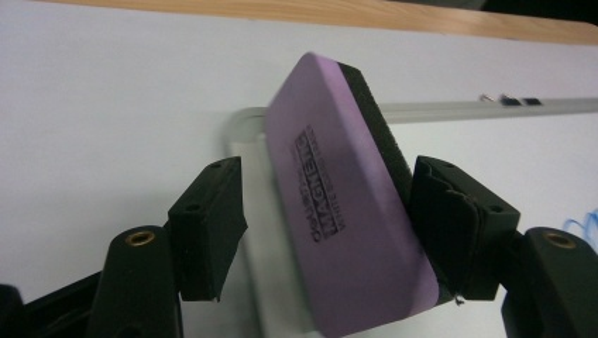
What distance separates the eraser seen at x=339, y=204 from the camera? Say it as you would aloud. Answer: ten centimetres
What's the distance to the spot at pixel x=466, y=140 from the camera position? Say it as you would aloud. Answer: twenty-one centimetres
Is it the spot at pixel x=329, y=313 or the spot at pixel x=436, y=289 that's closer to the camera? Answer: the spot at pixel x=436, y=289
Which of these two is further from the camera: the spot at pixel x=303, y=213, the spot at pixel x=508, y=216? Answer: the spot at pixel x=303, y=213
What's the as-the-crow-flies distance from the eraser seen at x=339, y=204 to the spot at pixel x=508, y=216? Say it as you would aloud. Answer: five centimetres
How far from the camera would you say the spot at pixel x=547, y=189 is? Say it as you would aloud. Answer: twenty centimetres
